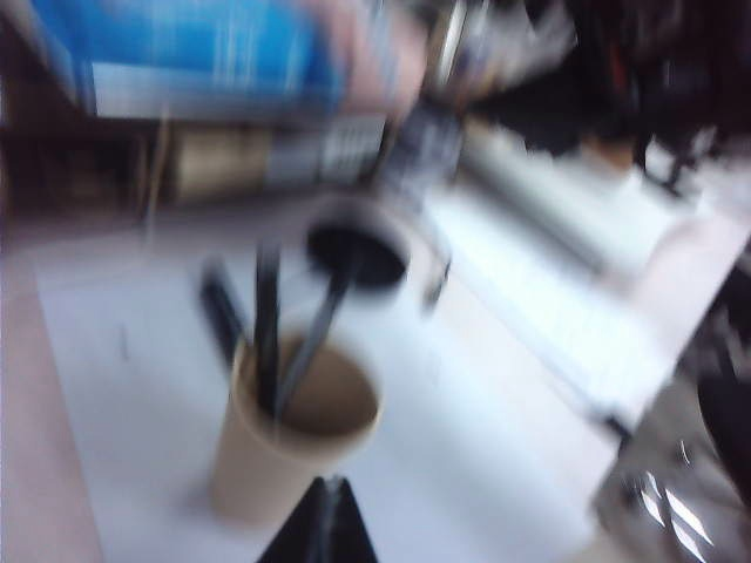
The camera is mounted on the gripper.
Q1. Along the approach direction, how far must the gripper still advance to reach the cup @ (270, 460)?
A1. 10.4 centimetres

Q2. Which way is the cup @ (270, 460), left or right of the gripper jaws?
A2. left

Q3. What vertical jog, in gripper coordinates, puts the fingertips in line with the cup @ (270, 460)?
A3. down by 10.4 centimetres

